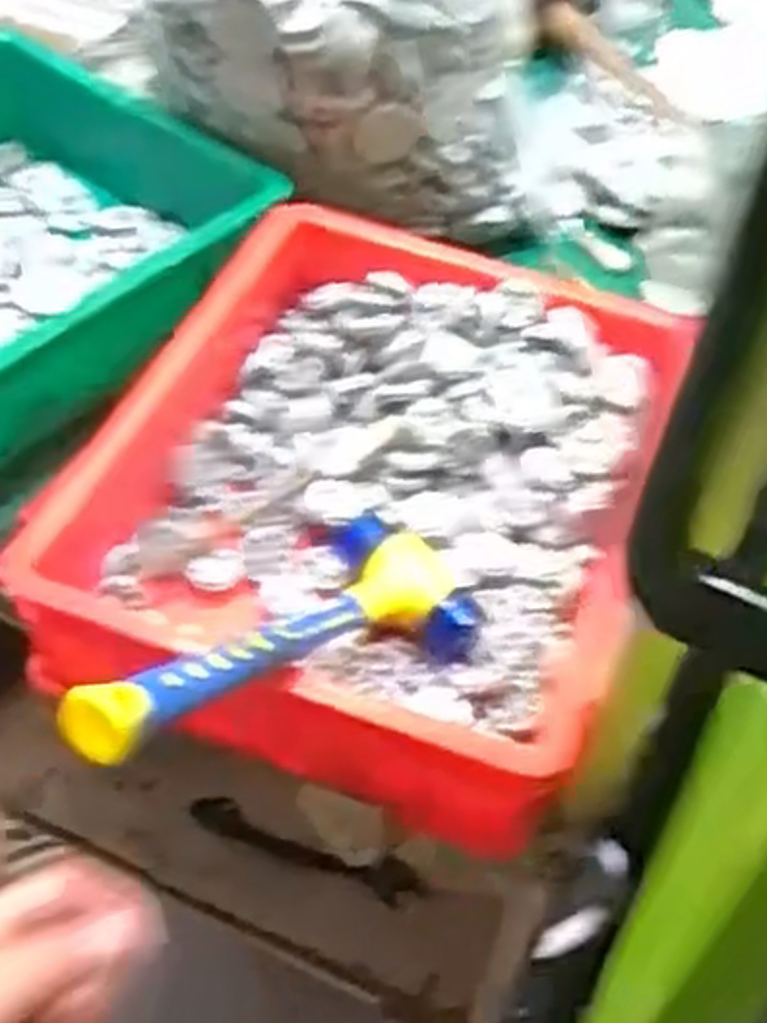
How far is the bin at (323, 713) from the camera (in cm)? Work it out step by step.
Edges: (0, 550), (594, 748)
Real size ~ 34.1 cm
Size in pixels = sqrt((594 - 0)**2 + (748 - 550)**2) = 626 px
Focal length ~ 1330 px
Depth = focal length * real size / size in pixels = 1330 * 34.1 / 626 = 72.4 cm
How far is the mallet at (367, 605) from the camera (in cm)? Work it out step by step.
Edges: (55, 726), (475, 599)
Real size ~ 19.1 cm
Size in pixels = sqrt((475 - 55)**2 + (726 - 599)**2) = 439 px
Depth = focal length * real size / size in pixels = 1330 * 19.1 / 439 = 57.9 cm
